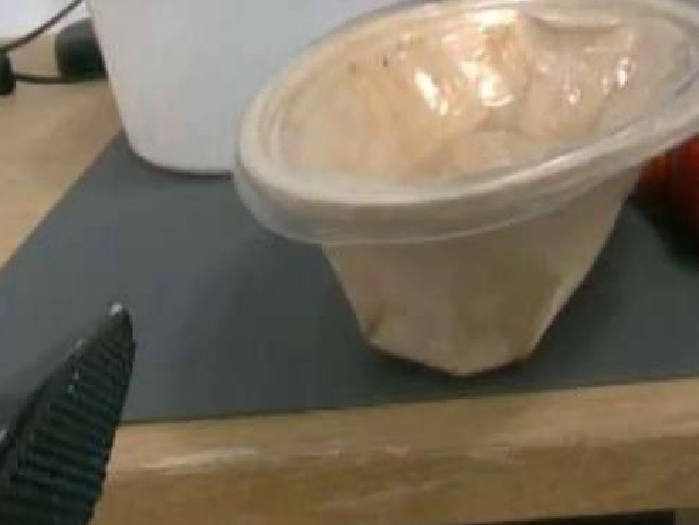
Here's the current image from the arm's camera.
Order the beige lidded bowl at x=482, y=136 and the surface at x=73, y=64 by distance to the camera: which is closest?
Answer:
The beige lidded bowl at x=482, y=136
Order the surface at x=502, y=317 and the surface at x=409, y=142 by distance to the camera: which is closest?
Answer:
The surface at x=502, y=317
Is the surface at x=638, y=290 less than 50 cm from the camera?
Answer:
Yes
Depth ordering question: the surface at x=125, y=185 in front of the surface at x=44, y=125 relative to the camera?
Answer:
Yes
